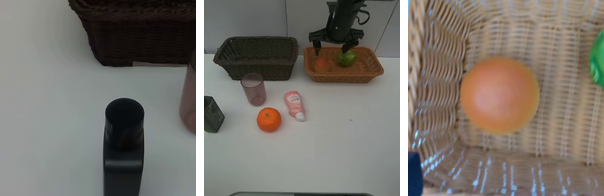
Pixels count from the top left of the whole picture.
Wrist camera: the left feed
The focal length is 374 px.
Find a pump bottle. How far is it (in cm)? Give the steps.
Position in the image: (123, 157)
Opposite edges: (103, 158), (143, 158)
Apparent span = 143 − 103 = 40 px
Physical span ≈ 3.2 cm
Distance = focal length × physical span / apparent span = 374 × 3.2 / 40 = 29.9 cm
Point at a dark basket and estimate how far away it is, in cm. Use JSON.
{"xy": [179, 31], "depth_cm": 47.6}
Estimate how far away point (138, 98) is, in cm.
50.3
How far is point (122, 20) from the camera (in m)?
0.445
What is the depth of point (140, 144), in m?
0.301
